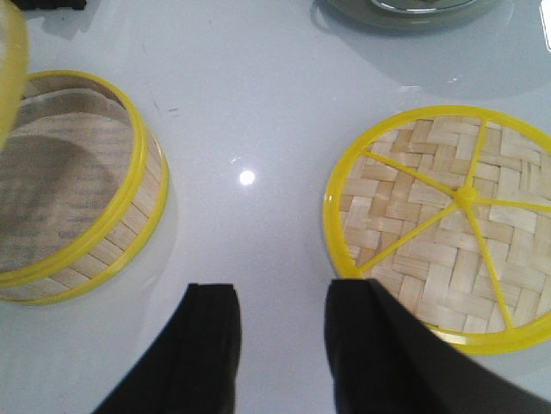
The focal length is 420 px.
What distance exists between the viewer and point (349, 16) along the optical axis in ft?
1.64

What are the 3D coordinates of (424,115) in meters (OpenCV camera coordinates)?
(0.144, -0.077, 0.402)

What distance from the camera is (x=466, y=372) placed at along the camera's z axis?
0.227ft

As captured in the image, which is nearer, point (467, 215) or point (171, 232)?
point (467, 215)

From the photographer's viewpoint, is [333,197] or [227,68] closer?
[333,197]

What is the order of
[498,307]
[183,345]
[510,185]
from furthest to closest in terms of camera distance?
[510,185], [498,307], [183,345]

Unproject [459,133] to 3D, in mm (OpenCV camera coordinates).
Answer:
(166, -57, 380)

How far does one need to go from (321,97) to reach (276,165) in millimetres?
94

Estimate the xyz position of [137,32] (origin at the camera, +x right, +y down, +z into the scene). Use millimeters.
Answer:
(-169, -206, 535)

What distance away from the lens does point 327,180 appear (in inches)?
16.03

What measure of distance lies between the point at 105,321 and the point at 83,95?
22.6 centimetres

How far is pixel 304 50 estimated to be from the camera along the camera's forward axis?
48.7 cm

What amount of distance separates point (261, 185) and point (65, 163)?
193 mm

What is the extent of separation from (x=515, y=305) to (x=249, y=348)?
20.3 centimetres

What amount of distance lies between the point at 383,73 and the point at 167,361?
436mm

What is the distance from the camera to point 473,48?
0.46 metres

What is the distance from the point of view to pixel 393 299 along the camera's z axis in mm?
96

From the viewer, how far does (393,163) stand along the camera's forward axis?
37.1cm

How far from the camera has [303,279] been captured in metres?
0.37

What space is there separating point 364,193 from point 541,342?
0.17 m

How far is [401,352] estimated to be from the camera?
0.08 m

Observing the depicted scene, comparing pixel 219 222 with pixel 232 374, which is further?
pixel 219 222

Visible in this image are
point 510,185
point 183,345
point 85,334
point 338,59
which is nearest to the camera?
point 183,345
